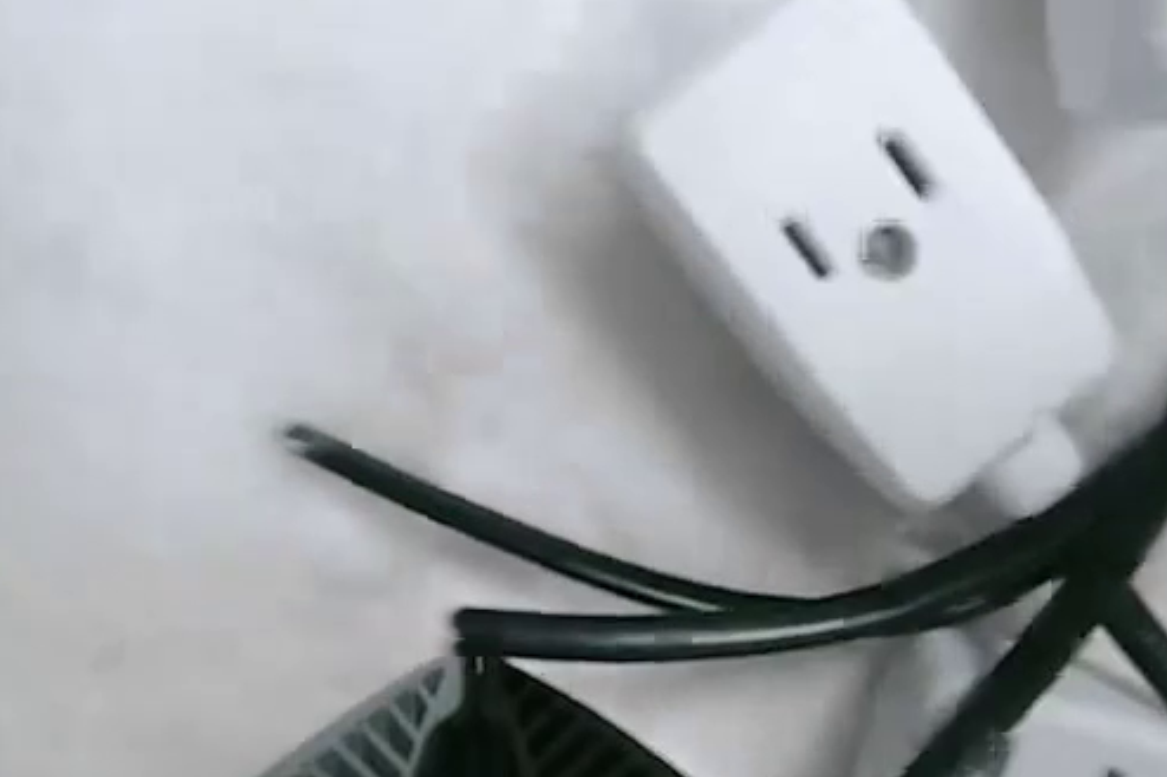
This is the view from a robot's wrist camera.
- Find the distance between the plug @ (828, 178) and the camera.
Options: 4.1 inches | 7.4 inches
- 4.1 inches
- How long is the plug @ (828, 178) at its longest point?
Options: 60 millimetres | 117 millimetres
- 60 millimetres
